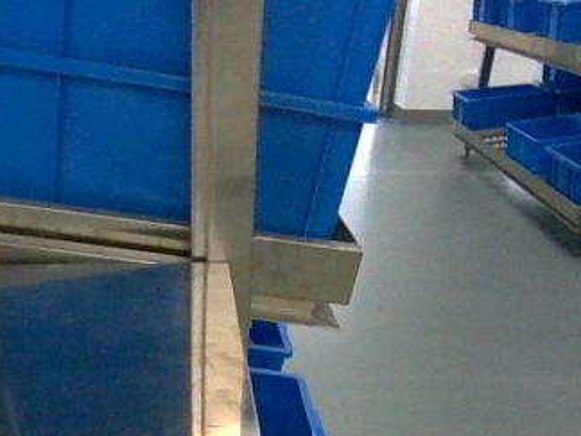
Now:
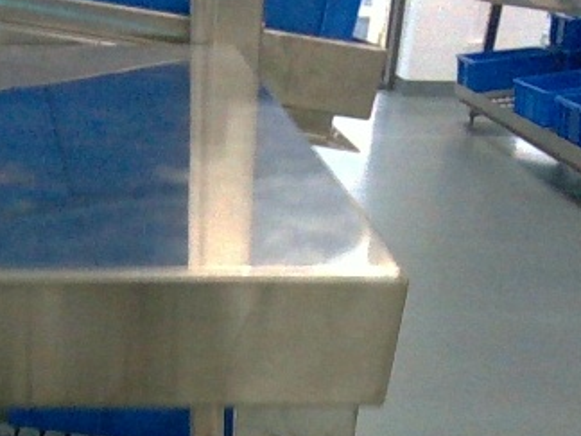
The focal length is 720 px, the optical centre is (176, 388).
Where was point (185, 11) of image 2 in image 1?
[187, 221]
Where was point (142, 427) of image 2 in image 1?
out of view
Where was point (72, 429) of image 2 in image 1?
out of view
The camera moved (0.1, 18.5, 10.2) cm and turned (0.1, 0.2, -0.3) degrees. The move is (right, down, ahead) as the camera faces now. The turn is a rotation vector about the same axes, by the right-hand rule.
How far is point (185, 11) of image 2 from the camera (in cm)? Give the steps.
Same point in image 1: (187, 221)
Lens distortion: small
With the camera's turn undone = (187, 221) rotated by (-0.1, -0.2, 0.3) degrees = (185, 222)
Parallax in y = 222 - 11 = 211 px
Pixels from centre = 222 - 388 = -166 px
Depth = (focal length * move down - pixels from centre * move ahead) / parallax = (720 * 18.5 - (-166) * 10.2) / 211 = (13320 - (-1693.2)) / 211 = 15013.2 / 211 = 71.2 cm
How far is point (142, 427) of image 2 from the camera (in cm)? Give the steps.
Same point in image 1: out of view, so can't triangulate
Depth ~ 101.1 cm
